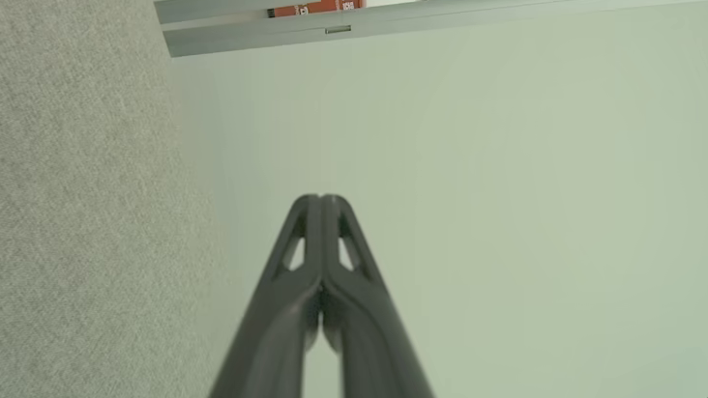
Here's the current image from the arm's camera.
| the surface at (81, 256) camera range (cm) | 21.6 |
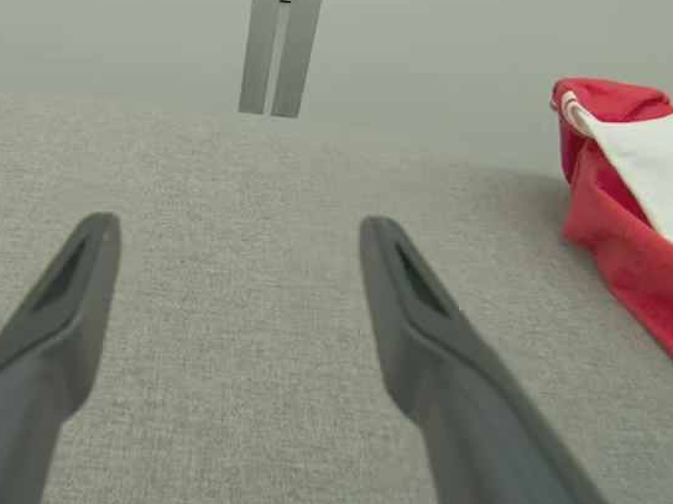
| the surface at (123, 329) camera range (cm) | 24.5 |
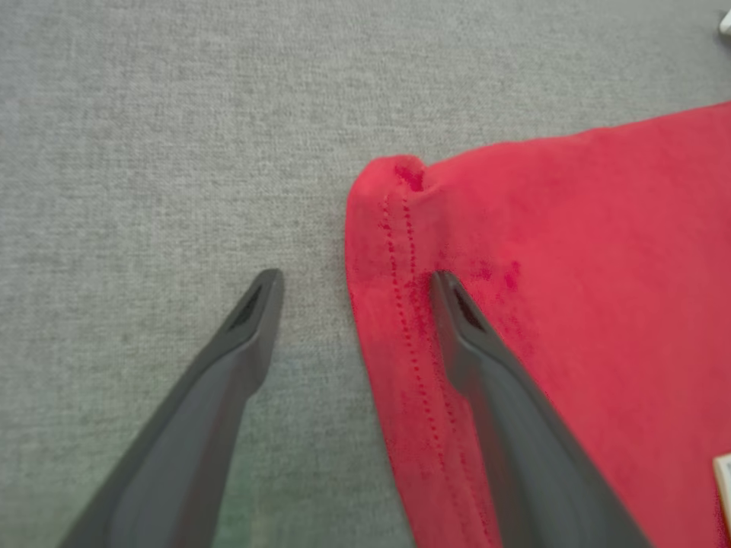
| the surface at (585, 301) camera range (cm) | 11.9 |
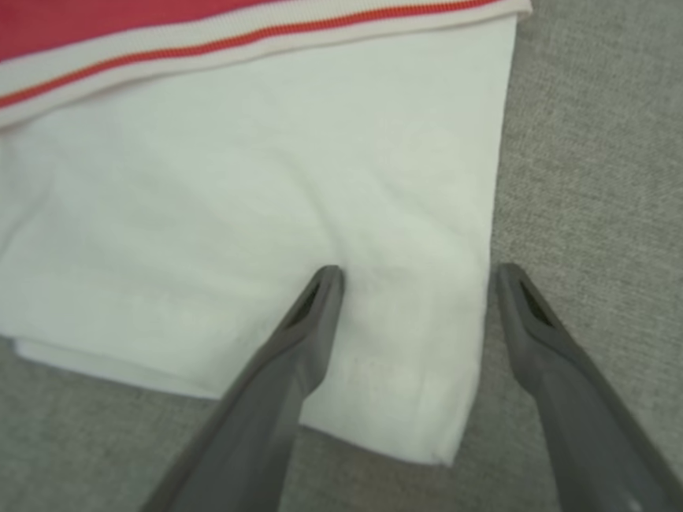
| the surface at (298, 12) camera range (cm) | 11.0 |
